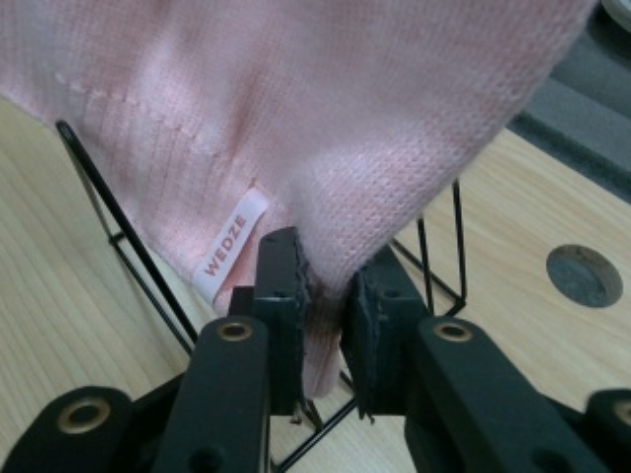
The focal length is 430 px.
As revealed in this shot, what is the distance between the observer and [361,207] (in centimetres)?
8.8

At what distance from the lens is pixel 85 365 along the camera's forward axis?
24.8 cm

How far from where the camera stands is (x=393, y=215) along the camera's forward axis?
0.287ft

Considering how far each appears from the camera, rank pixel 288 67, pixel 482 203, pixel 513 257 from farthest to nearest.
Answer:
pixel 482 203 > pixel 513 257 > pixel 288 67

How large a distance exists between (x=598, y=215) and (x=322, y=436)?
0.265 metres

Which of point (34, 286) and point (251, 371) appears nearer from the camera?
point (251, 371)

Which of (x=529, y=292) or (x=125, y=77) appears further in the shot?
(x=529, y=292)

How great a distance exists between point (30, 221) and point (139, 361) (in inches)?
5.63

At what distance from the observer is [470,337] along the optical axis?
0.069m

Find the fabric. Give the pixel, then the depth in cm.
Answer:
[261,89], 12.2 cm

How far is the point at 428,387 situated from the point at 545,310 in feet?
0.870

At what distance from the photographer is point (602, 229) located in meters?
0.332

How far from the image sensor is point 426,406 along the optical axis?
68 mm

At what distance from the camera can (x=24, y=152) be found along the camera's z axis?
33.4cm

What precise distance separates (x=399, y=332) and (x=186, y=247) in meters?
0.105

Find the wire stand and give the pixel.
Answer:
(133, 245)

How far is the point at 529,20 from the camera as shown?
6.7 cm

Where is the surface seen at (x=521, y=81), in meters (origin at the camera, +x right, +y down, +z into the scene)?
(0.033, -0.025, 0.071)

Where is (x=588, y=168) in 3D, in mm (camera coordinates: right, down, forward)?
(711, -178, 1169)
